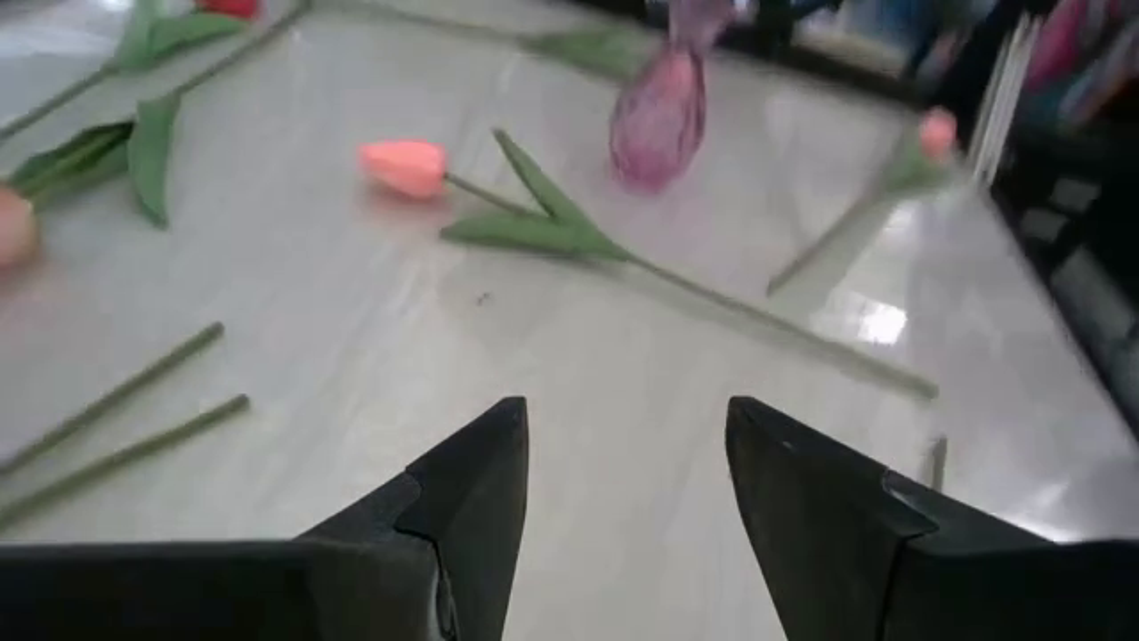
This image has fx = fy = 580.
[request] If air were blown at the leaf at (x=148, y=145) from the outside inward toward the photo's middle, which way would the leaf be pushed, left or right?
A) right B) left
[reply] A)
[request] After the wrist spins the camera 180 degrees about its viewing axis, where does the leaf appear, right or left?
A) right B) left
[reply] A)
